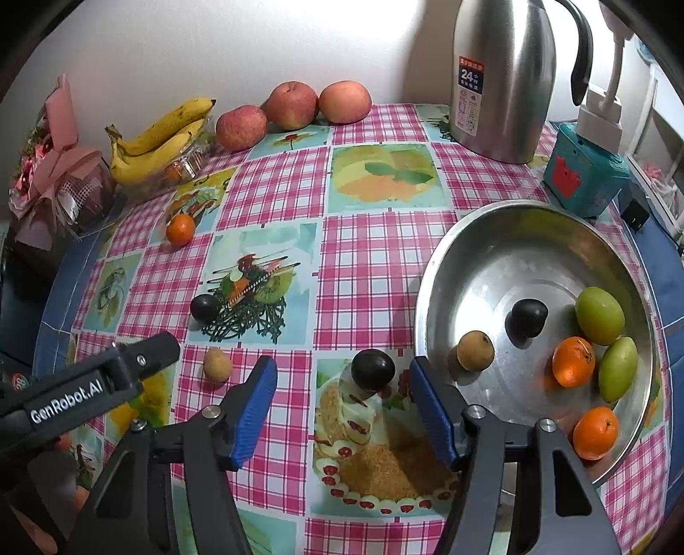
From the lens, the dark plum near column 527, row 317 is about 147 millimetres away.
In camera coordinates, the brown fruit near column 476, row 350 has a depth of 144 millimetres.
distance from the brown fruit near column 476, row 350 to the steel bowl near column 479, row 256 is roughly 80 millimetres
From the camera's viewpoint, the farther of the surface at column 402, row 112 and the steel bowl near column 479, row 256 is the surface at column 402, row 112.
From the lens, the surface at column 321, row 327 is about 191 millimetres away.
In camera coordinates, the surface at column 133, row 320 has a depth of 229 millimetres.
